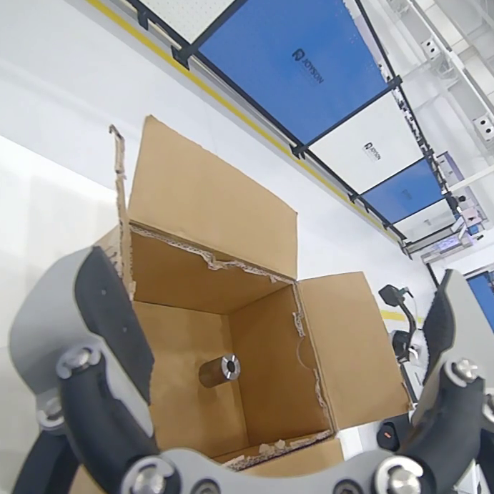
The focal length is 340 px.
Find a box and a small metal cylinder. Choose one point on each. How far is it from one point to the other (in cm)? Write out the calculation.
Box: at (214, 244), depth ≈ 41.7 cm
Small metal cylinder: at (223, 369), depth ≈ 48.4 cm
Gap in the image plane ≈ 17.7 cm
Depth gap = 48.4 - 41.7 = 6.7 cm
Total distance = √(gap in the image plane² + depth gap²) = √(17.7² + 6.7²) = 18.9 cm
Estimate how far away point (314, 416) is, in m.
0.47
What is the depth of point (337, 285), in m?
0.56
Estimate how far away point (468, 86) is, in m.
5.17
